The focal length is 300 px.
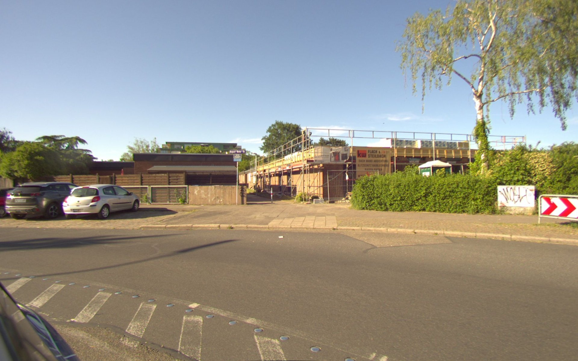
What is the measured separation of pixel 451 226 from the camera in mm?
8934

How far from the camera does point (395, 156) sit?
68.4 ft

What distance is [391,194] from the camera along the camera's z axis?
13.4 meters

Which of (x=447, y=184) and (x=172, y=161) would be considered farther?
(x=172, y=161)

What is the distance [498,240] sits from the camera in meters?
7.15

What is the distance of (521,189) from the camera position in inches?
446

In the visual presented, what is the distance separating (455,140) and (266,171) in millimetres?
21284

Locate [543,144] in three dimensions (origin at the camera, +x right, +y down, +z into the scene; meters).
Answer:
(11.63, -1.54, 13.49)

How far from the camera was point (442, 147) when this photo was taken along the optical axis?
2170cm

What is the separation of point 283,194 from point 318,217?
14.6 m

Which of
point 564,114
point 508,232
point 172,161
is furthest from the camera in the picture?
point 172,161

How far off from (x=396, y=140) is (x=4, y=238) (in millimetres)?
21316

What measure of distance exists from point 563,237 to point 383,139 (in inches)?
619

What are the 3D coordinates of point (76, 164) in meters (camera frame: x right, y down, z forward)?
(-18.55, -1.32, 26.71)

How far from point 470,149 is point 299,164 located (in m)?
13.0

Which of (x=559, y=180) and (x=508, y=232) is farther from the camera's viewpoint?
(x=559, y=180)

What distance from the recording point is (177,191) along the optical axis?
18.7 metres

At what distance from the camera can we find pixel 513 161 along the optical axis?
39.1ft

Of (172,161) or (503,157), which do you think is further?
(172,161)

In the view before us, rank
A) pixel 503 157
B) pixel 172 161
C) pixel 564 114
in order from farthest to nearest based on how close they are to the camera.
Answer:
pixel 172 161 > pixel 564 114 > pixel 503 157

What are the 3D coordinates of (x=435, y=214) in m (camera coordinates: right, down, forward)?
(5.66, 1.29, 11.26)

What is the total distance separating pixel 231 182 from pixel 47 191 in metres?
10.4

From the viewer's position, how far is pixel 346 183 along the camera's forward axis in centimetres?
2010
